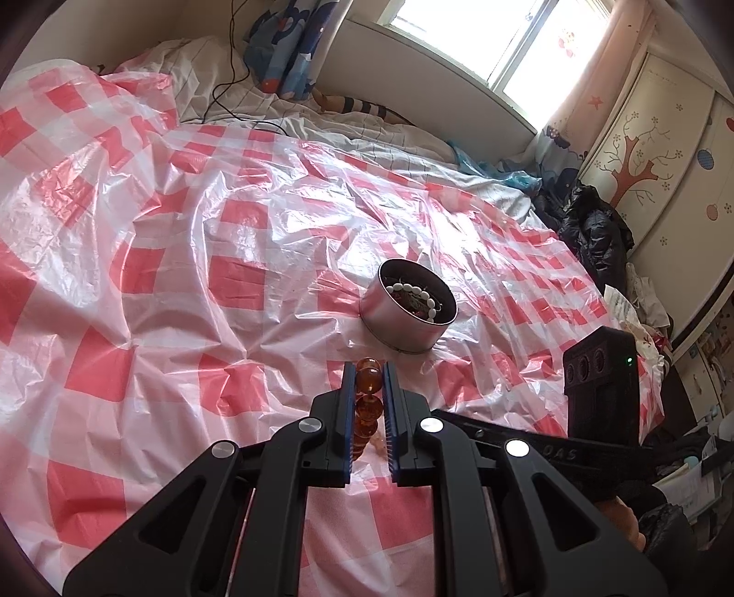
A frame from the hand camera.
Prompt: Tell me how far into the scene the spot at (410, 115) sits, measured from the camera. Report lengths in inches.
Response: 34.5 inches

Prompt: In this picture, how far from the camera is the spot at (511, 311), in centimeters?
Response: 39.3 centimeters

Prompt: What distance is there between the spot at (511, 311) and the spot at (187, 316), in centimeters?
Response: 41.7 centimeters

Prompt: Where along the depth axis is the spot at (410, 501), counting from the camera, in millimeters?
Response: 174 millimeters

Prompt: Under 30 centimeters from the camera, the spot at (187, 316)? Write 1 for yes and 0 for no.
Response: 1

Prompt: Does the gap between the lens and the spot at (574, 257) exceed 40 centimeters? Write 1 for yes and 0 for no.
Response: 1

